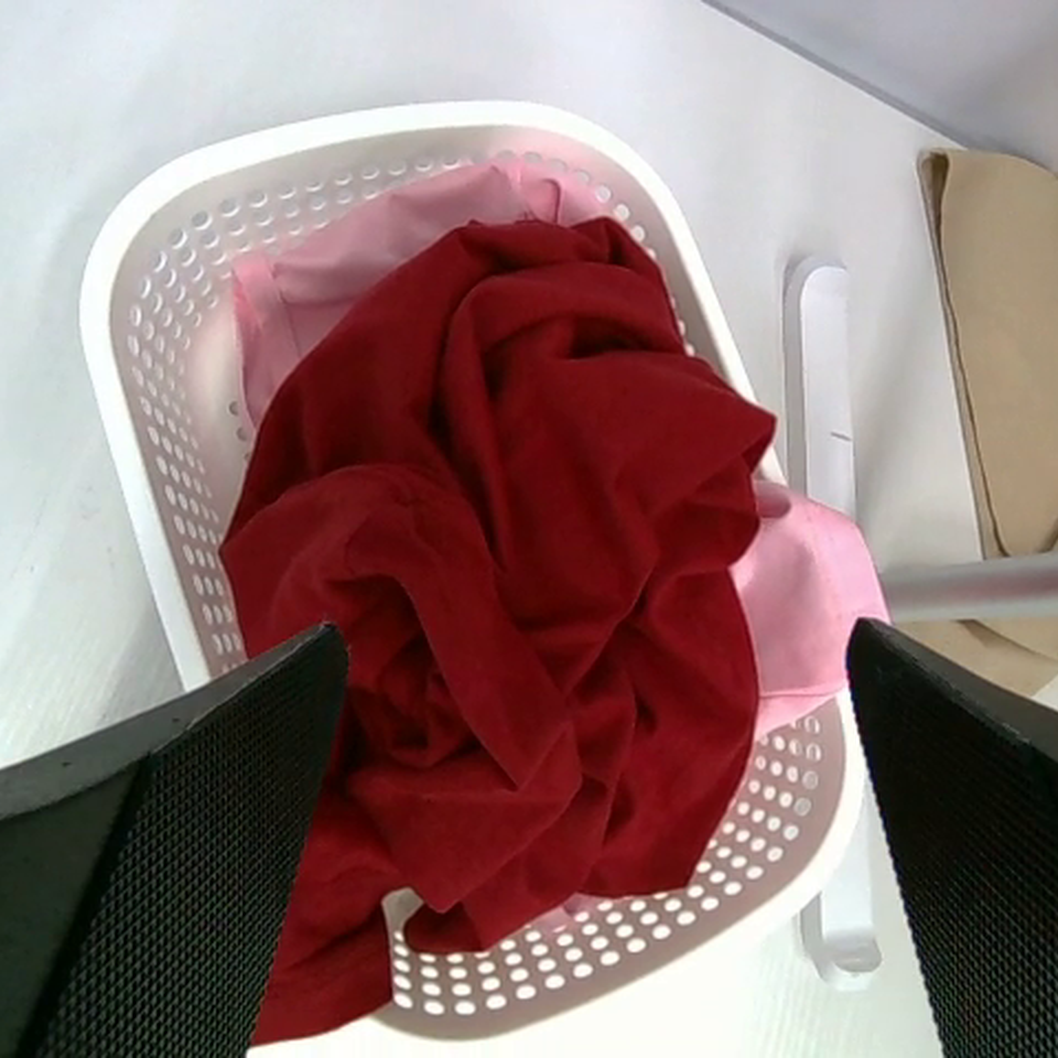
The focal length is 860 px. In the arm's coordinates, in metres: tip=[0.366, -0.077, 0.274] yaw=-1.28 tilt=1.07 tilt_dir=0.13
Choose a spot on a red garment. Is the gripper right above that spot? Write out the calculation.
Red garment: at (499, 483)
Where the gripper would land: (492, 656)
Offset right in the picture ≈ 0.007 m
Offset up in the picture ≈ 0.058 m
Picture right, in the arm's axes = (cos(yaw), sin(yaw)) = (cos(-1.28), sin(-1.28)) = (0.287, -0.958)
Picture up, in the arm's axes = (-sin(yaw), cos(yaw)) = (0.958, 0.287)
Move = offset right × picture right + offset up × picture up = 0.007 × (0.287, -0.958) + 0.058 × (0.958, 0.287) = (0.058, 0.010) m
Goal = tip + move = (0.366, -0.077) + (0.058, 0.010) = (0.424, -0.067) m
Distance to move = √(0.058² + 0.010²) = 0.059 m
Lined up (within 0.02 m)? 0.059 ≥ 0.02, so no
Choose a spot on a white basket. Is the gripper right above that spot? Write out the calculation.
White basket: at (157, 307)
Where the gripper would land: (492, 656)
Offset right in the picture ≈ -0.119 m
Offset up in the picture ≈ 0.137 m
Picture right, in the arm's axes = (cos(yaw), sin(yaw)) = (cos(-1.28), sin(-1.28)) = (0.287, -0.958)
Picture up, in the arm's axes = (-sin(yaw), cos(yaw)) = (0.958, 0.287)
Move = offset right × picture right + offset up × picture up = -0.119 × (0.287, -0.958) + 0.137 × (0.958, 0.287) = (0.097, 0.153) m
Goal = tip + move = (0.366, -0.077) + (0.097, 0.153) = (0.463, 0.076) m
Distance to move = √(0.097² + 0.153²) = 0.181 m
Lined up (within 0.02 m)? 0.181 ≥ 0.02, so no
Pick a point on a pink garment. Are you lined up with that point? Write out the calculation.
Pink garment: at (294, 296)
Where the gripper would land: (492, 656)
Offset right in the picture ≈ -0.070 m
Offset up in the picture ≈ 0.160 m
Picture right, in the arm's axes = (cos(yaw), sin(yaw)) = (cos(-1.28), sin(-1.28)) = (0.287, -0.958)
Picture up, in the arm's axes = (-sin(yaw), cos(yaw)) = (0.958, 0.287)
Move = offset right × picture right + offset up × picture up = -0.070 × (0.287, -0.958) + 0.160 × (0.958, 0.287) = (0.133, 0.113) m
Goal = tip + move = (0.366, -0.077) + (0.133, 0.113) = (0.499, 0.036) m
Distance to move = √(0.133² + 0.113²) = 0.175 m
Lined up (within 0.02 m)? 0.175 ≥ 0.02, so no
